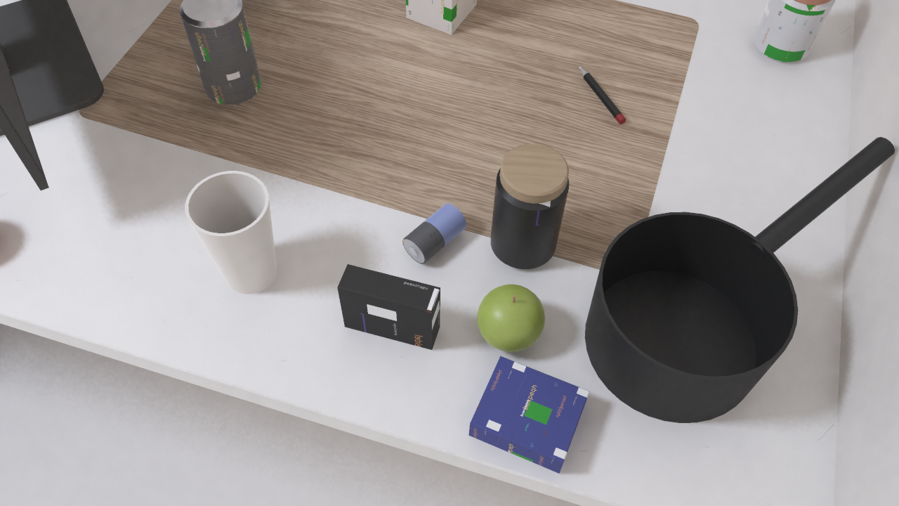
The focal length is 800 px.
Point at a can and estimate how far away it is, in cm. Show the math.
Location: (222, 49)
Edges: (194, 56), (251, 42)
Size in the image = sqrt((251 - 194)^2 + (56 - 42)^2) = 59 px
Actual size ≈ 6.4 cm
Distance = focal length * actual size / size in the image = 800 * 6.4 / 59 = 86.8 cm
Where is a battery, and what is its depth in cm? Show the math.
Location: (434, 233)
Edges: (409, 254), (460, 212)
Size in the image = sqrt((460 - 409)^2 + (254 - 212)^2) = 66 px
Actual size ≈ 6.8 cm
Distance = focal length * actual size / size in the image = 800 * 6.8 / 66 = 82.4 cm
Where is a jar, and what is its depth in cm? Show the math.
Location: (529, 205)
Edges: (495, 200), (563, 212)
Size in the image = sqrt((563 - 495)^2 + (212 - 200)^2) = 69 px
Actual size ≈ 6.4 cm
Distance = focal length * actual size / size in the image = 800 * 6.4 / 69 = 74.2 cm
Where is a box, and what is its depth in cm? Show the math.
Location: (529, 414)
Edges: (483, 396), (573, 432)
Size in the image = sqrt((573 - 483)^2 + (432 - 396)^2) = 97 px
Actual size ≈ 8.4 cm
Distance = focal length * actual size / size in the image = 800 * 8.4 / 97 = 69.3 cm
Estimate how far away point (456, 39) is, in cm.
101.1
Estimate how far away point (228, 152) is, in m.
0.90
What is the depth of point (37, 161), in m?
0.77
